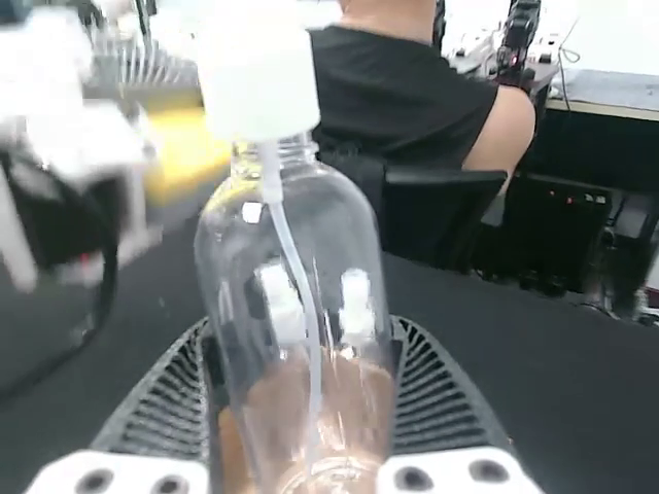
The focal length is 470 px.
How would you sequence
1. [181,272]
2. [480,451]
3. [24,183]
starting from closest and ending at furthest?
[480,451], [24,183], [181,272]

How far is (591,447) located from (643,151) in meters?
1.178

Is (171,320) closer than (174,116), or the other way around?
(174,116)

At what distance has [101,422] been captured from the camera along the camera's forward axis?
14.04 inches

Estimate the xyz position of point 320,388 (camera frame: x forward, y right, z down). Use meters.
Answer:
(0.136, -0.001, 0.043)

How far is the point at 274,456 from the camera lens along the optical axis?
0.142 meters

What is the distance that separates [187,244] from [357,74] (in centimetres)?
32.7

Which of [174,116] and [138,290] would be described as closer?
[174,116]

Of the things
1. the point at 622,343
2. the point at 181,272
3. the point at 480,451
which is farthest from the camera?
the point at 181,272

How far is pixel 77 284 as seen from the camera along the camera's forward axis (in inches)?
19.90

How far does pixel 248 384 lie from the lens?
137 millimetres

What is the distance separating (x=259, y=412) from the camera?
13.9 centimetres

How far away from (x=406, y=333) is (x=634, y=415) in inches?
12.31

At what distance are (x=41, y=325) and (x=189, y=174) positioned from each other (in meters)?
0.399

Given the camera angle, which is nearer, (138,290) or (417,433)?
(417,433)

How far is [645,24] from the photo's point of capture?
139.1 cm

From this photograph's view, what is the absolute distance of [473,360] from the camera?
39.9 cm

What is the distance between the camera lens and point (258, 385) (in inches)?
5.36

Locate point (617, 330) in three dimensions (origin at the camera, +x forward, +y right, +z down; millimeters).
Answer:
(425, 267, 80)

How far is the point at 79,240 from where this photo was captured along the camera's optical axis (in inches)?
5.24

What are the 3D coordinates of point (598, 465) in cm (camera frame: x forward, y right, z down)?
(31.7, 18.7, 15.2)

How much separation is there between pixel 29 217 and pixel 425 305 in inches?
15.41

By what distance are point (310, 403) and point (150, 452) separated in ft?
0.165
